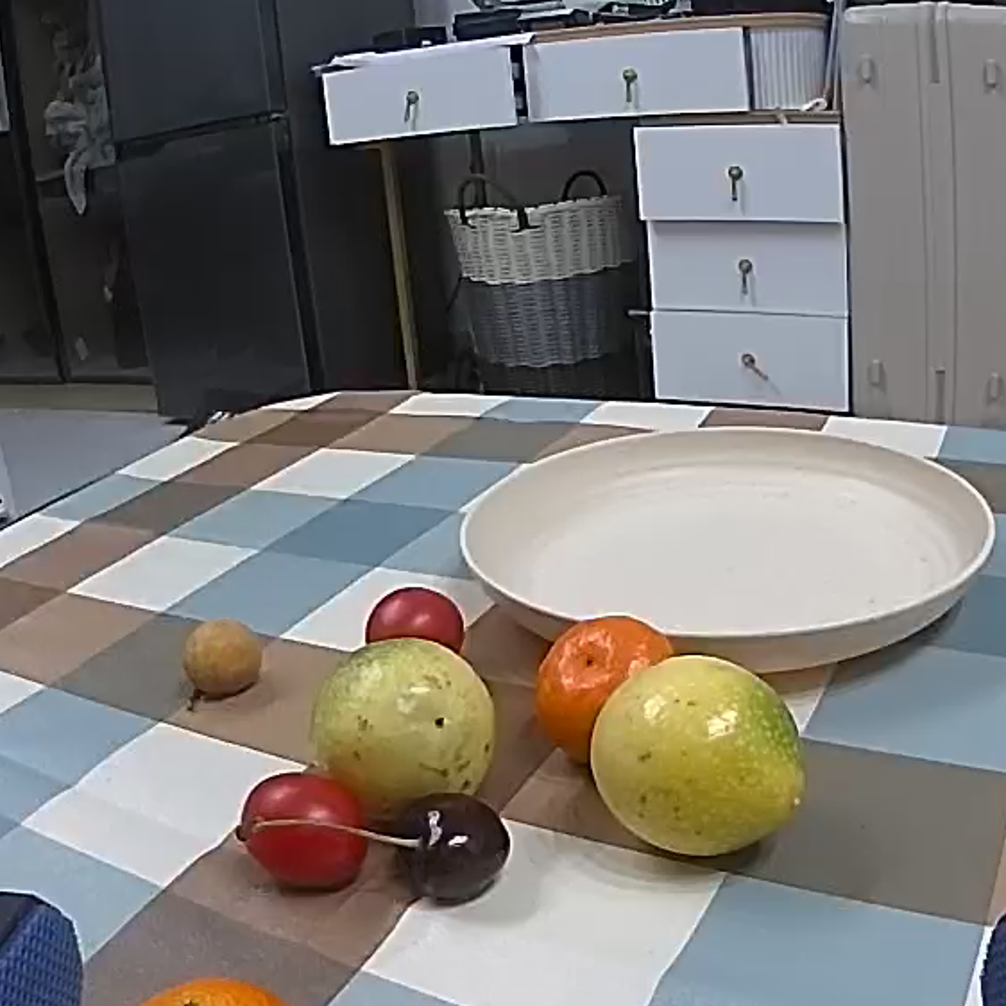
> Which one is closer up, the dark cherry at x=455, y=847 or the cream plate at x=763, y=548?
the dark cherry
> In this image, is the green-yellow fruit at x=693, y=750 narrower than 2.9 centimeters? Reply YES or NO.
NO
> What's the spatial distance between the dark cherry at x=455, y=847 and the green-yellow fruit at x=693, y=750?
roughly 6.0 centimeters
